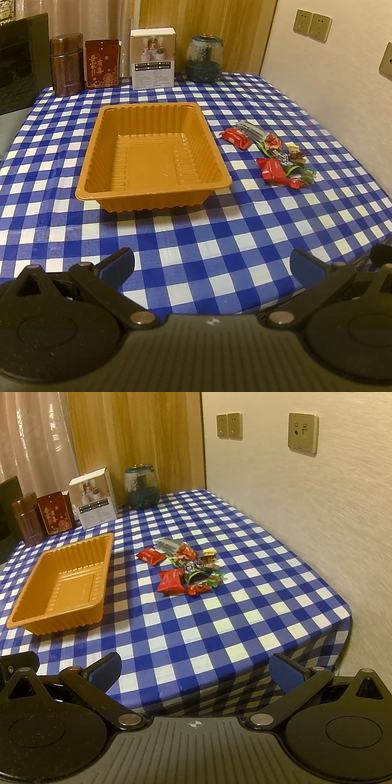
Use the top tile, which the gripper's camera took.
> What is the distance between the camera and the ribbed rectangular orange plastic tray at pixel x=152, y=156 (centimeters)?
44.5 cm.
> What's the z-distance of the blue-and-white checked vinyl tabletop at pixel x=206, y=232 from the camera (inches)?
13.3 in.
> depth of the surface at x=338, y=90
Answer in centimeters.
54.1 cm.
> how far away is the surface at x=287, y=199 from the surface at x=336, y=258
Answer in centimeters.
13.5 cm.
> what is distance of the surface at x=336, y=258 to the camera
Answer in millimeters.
318 mm.
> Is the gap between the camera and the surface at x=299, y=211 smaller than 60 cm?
Yes.
